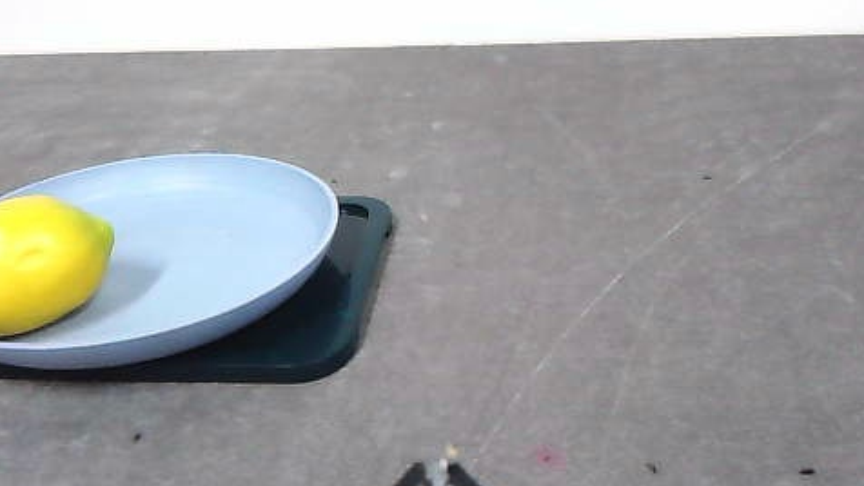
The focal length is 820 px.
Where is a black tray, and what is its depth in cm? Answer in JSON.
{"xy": [309, 336], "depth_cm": 36.5}
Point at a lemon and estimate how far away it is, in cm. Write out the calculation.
Pixel: (24, 260)
Edge pixels: (3, 200), (35, 326)
Size in pixels = √((35 - 3)² + (326 - 200)²) = 130 px
Real size ≈ 5.6 cm
Depth = focal length × real size / size in pixels = 820 × 5.6 / 130 = 35.3 cm
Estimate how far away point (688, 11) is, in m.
0.712
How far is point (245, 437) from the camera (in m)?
0.321
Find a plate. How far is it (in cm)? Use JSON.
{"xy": [222, 233], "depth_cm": 43.6}
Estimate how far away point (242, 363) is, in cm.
34.9
